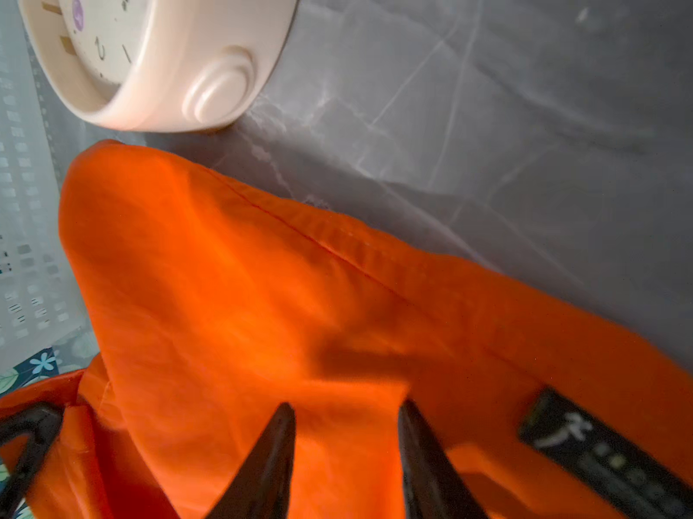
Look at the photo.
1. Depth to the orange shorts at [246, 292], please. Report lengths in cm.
10.1
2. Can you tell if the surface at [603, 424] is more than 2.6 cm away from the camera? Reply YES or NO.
YES
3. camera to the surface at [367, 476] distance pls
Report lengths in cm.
9.9
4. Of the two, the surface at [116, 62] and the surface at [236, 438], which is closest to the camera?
surface at [116, 62]
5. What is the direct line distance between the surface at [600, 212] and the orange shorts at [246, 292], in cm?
9.8
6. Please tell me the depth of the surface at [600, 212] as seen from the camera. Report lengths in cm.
5.9
